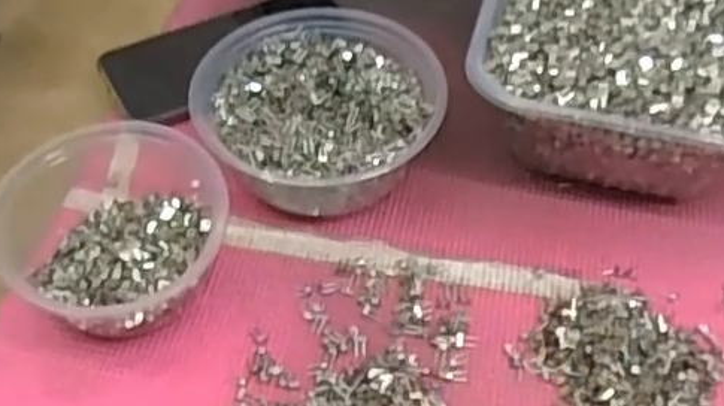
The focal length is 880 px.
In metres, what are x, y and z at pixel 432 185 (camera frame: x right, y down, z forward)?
(0.041, -0.010, 0.508)

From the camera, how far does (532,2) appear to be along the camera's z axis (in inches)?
19.90

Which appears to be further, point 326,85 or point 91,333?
point 326,85

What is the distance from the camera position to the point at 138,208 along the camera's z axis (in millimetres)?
468

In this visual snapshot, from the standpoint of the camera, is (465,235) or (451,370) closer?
(451,370)

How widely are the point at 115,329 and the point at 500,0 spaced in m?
0.278

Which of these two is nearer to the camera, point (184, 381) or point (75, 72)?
point (184, 381)

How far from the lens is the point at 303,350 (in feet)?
1.432

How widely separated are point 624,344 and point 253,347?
181mm

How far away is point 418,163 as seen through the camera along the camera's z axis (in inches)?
20.28

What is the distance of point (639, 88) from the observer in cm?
43.8

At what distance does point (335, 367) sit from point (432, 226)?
0.105m

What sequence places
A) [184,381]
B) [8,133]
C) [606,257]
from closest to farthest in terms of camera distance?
1. [184,381]
2. [606,257]
3. [8,133]

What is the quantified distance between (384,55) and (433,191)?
0.274ft

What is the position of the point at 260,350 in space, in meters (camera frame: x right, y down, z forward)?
(-0.050, 0.073, 0.438)

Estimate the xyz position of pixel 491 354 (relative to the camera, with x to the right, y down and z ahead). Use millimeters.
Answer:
(64, 75, 434)

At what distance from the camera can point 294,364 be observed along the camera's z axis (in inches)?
16.97

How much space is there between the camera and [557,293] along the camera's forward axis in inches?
18.00

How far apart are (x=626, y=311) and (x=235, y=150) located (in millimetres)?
218

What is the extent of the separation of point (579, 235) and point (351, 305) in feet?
0.436

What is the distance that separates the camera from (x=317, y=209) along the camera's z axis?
0.470 meters

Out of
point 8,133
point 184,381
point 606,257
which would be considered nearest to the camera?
point 184,381

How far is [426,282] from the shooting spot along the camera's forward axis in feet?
1.514
